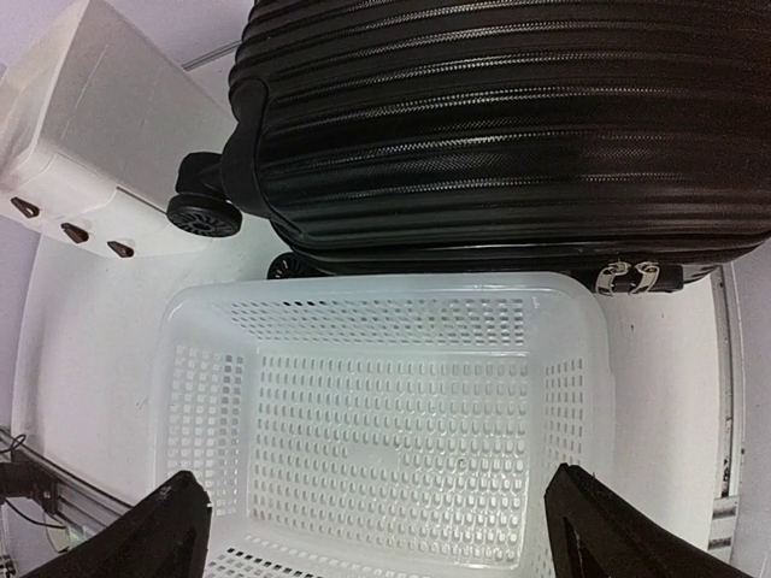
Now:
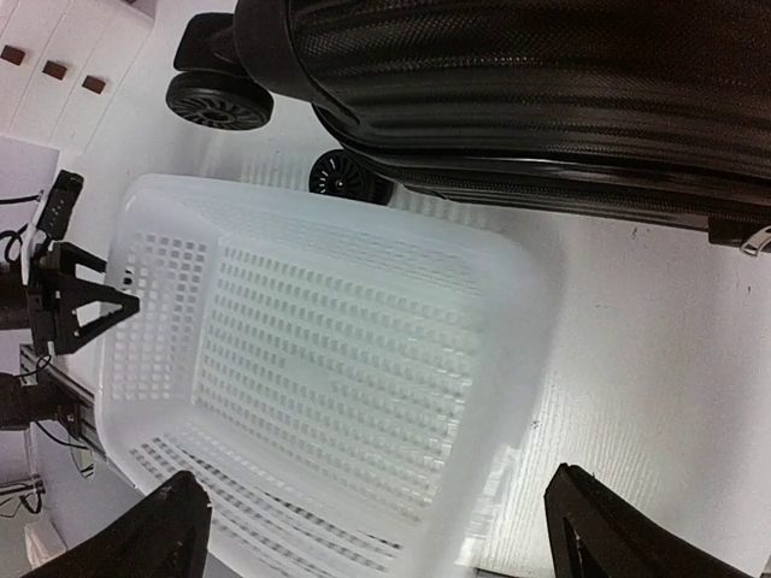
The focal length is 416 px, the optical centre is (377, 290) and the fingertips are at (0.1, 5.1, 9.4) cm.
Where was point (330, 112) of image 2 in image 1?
[282, 225]
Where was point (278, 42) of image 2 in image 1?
[249, 182]
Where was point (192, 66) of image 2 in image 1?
[188, 191]
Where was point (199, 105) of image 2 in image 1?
[191, 218]
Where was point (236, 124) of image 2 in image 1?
[215, 233]
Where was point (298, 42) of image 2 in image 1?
[261, 183]
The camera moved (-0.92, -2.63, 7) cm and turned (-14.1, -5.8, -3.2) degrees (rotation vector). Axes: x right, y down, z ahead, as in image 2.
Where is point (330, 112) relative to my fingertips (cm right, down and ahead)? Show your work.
Match in image 1: (282, 225)
Lens distortion: small
Corrected for the turn = (282, 225) rotated by (14.1, 5.8, 3.2) degrees = (327, 111)
Parallax in x = 327 - 330 = -3 px, too small to triangulate
Estimated depth ≈ 14.6 cm
Right of the camera ≈ -1.8 cm
Down from the camera ≈ -6.7 cm
From the fingertips = (right, down, depth) - fingertips = (-1.8, -6.7, 14.6) - (0.1, 5.1, 9.4) = (-1.9, -11.8, 5.2) cm
Between the fingers? no
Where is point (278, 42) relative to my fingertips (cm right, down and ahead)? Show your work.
Match in image 1: (249, 182)
Lens distortion: too large to triangulate
Estimated depth ≈ 10.6 cm
Right of the camera ≈ -2.9 cm
Down from the camera ≈ -7.4 cm
From the fingertips = (right, down, depth) - fingertips = (-2.9, -7.4, 10.6) - (0.1, 5.1, 9.4) = (-3.0, -12.5, 1.2) cm
Between the fingers? no
